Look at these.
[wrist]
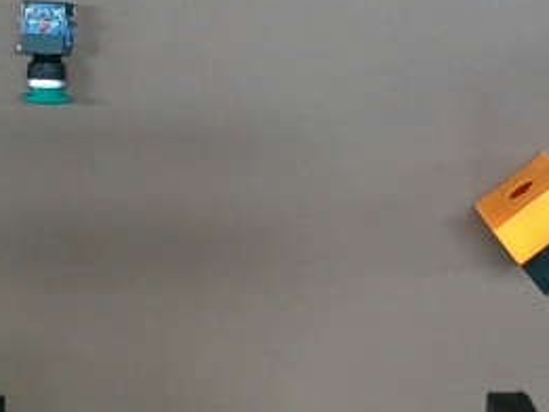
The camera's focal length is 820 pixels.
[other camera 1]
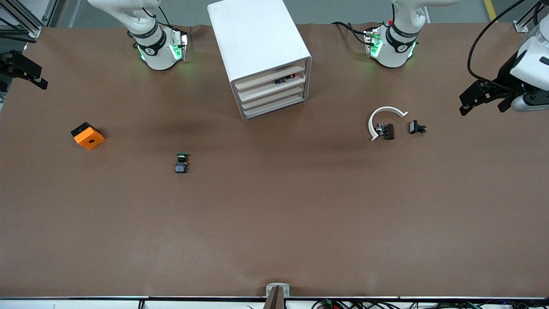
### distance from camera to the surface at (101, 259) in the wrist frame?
Somewhere near 69 centimetres.

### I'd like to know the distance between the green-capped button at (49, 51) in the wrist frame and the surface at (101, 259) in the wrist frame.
~18 centimetres

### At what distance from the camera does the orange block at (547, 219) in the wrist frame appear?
The depth is 58 centimetres.

